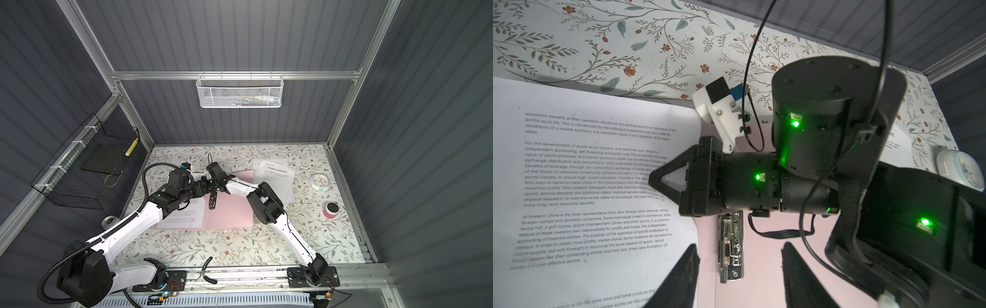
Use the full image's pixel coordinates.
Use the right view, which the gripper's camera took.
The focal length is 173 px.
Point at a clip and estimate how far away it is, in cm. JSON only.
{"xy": [731, 234], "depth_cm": 22.7}
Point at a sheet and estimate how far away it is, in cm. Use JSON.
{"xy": [586, 174], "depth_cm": 20.9}
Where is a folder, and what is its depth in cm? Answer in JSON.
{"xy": [759, 266], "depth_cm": 22.7}
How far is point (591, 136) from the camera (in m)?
0.223
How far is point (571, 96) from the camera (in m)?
0.230
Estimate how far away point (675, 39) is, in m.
0.308
